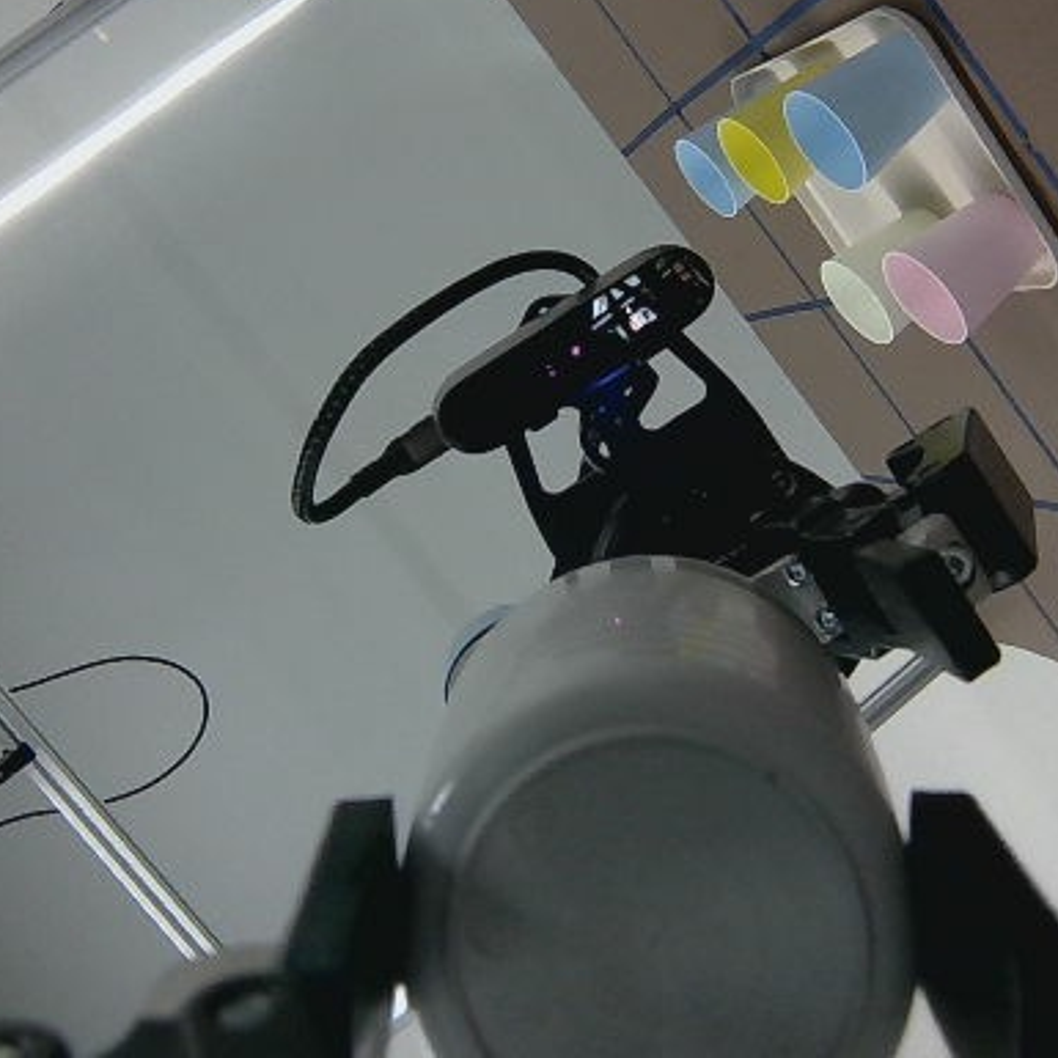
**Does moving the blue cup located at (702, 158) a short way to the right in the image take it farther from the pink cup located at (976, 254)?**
no

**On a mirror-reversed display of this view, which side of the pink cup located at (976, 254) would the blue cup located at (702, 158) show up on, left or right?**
right

